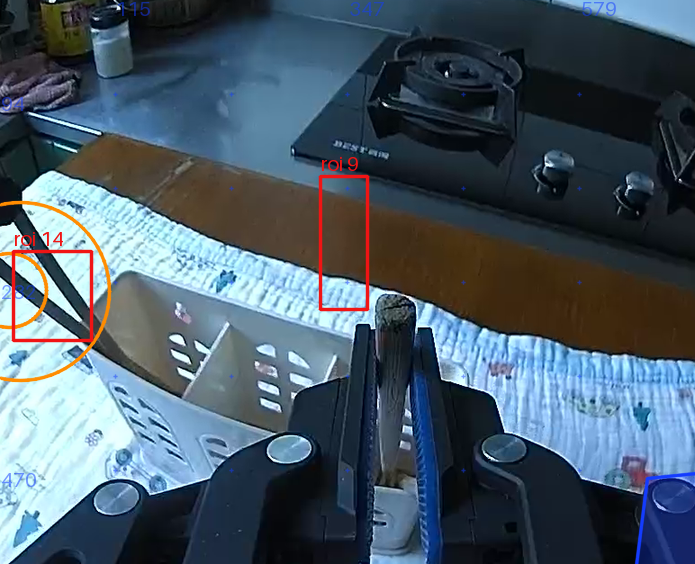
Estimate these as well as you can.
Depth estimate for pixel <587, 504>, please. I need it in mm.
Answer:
69mm.
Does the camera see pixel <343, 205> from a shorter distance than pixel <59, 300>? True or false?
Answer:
False.
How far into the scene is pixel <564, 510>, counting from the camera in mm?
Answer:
68mm.
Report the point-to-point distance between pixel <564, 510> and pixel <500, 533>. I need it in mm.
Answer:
10mm.
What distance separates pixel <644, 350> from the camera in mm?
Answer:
452mm.
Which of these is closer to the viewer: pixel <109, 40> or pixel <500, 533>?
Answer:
Pixel <500, 533>.
